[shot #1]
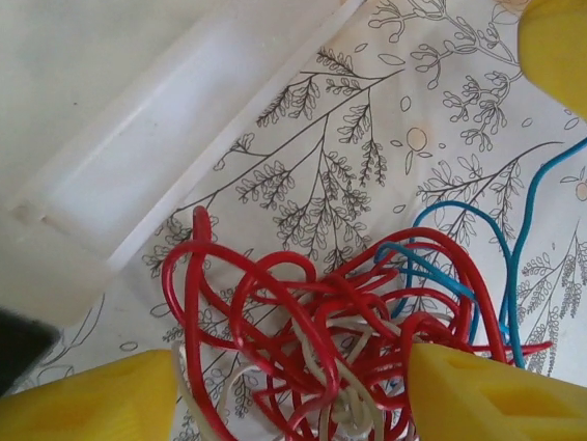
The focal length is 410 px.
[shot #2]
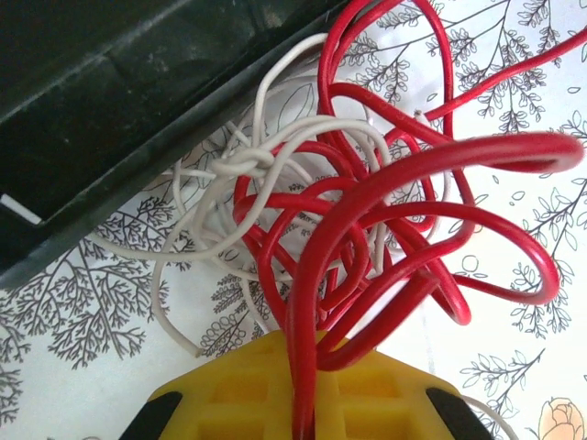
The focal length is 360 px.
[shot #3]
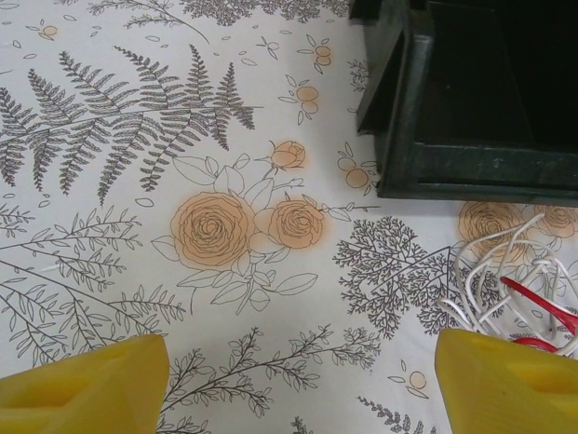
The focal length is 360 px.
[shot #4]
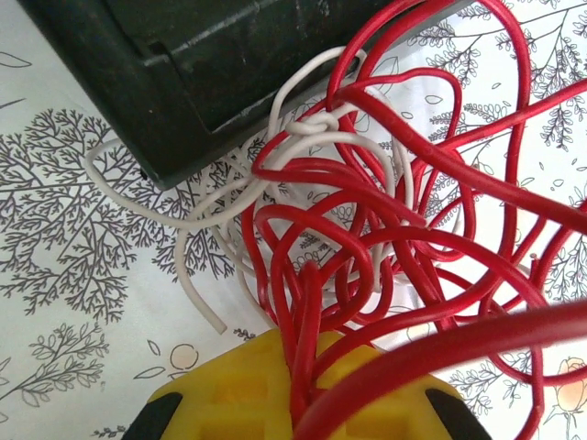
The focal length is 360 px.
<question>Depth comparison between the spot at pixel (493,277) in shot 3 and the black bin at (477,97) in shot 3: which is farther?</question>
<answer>The black bin at (477,97) in shot 3</answer>
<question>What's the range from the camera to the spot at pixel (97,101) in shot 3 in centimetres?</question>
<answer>19.8 centimeters</answer>
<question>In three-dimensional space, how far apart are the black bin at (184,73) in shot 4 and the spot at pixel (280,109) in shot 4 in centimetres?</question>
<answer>2.3 centimeters</answer>
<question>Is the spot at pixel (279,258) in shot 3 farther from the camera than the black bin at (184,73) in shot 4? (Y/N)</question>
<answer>Y</answer>
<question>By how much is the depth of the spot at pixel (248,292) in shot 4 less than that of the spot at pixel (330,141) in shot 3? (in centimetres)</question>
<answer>9.8 centimeters</answer>
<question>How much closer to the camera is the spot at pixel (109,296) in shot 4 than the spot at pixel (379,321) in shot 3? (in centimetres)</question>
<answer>7.0 centimeters</answer>
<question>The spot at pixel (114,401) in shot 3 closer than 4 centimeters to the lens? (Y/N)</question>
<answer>N</answer>
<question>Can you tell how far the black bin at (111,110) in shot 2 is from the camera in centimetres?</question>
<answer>6.8 centimeters</answer>
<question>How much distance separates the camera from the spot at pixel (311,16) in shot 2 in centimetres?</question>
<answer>8.3 centimeters</answer>
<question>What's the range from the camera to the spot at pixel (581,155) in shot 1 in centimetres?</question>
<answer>18.4 centimeters</answer>
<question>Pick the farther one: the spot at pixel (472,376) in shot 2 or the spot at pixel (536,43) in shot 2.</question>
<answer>The spot at pixel (536,43) in shot 2</answer>
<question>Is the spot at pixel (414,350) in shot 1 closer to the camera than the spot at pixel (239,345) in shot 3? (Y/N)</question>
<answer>Y</answer>
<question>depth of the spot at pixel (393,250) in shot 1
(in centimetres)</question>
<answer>13.7 centimeters</answer>
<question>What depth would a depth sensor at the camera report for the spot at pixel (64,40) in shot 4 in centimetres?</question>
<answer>6.0 centimeters</answer>
